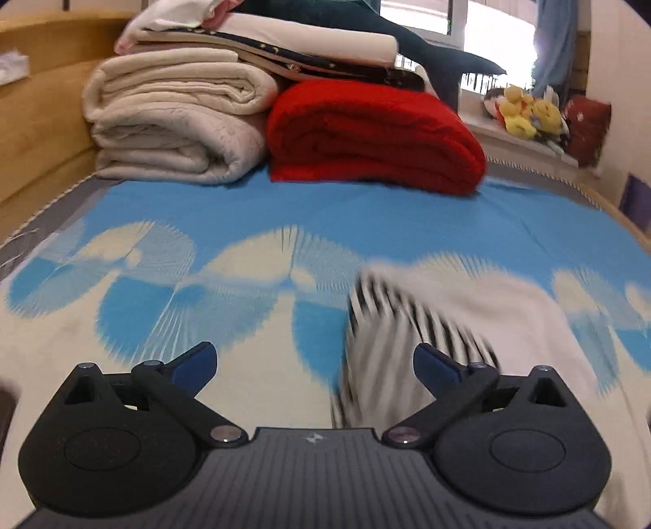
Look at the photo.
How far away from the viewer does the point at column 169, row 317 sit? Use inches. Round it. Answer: approx. 15 inches
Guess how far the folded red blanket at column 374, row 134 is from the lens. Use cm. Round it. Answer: approx. 65 centimeters
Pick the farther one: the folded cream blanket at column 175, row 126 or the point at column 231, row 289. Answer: the folded cream blanket at column 175, row 126
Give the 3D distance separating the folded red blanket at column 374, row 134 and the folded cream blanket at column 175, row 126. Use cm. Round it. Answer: approx. 49 centimeters
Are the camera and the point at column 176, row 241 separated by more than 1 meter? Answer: no
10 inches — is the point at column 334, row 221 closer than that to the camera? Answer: no
